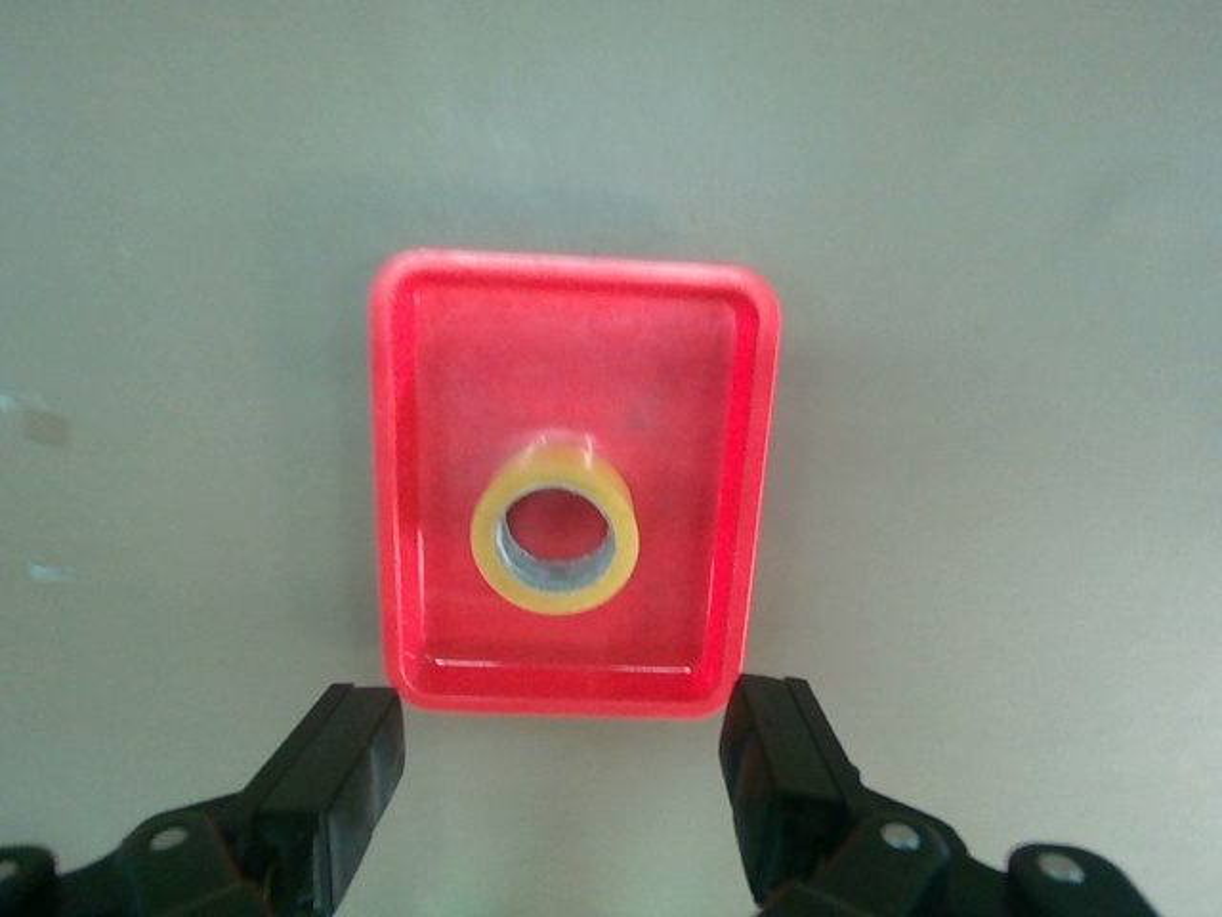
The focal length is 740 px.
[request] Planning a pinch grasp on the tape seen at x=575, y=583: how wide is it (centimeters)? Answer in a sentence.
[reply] The tape seen at x=575, y=583 has a width of 11.2 centimeters.
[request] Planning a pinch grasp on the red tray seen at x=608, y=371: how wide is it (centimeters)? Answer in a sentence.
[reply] The red tray seen at x=608, y=371 has a width of 26.7 centimeters.
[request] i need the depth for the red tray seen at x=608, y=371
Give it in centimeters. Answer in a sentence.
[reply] The estimated depth of the red tray seen at x=608, y=371 from the camera is 51.8 centimeters.
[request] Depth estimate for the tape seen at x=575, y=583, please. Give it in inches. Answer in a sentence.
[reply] The depth of the tape seen at x=575, y=583 is 20.6 inches.
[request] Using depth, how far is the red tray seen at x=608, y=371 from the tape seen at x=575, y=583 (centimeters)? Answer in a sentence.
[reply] Between the red tray seen at x=608, y=371 and the tape seen at x=575, y=583, the distance is 15.1 centimeters.
